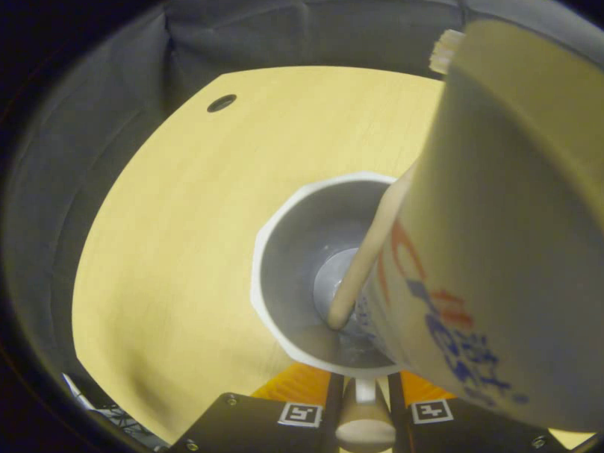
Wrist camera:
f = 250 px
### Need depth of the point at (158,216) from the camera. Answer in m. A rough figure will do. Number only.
0.27

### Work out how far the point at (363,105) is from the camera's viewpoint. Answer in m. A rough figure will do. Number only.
0.27

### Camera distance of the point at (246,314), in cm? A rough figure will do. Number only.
19

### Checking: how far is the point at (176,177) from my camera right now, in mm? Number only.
293

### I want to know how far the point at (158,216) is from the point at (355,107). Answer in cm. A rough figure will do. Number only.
30

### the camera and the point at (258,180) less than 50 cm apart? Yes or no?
yes

